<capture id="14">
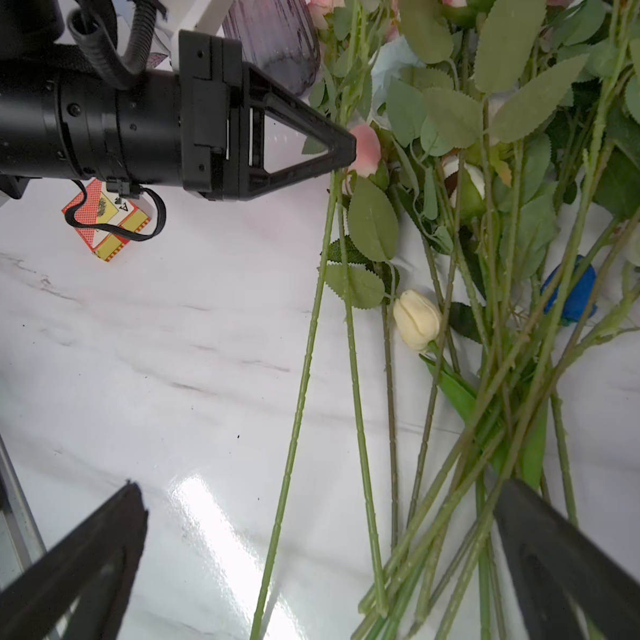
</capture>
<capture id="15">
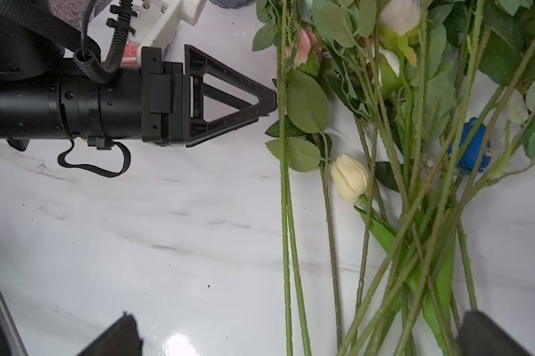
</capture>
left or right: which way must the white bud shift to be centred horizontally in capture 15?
left
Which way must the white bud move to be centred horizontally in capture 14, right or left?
left
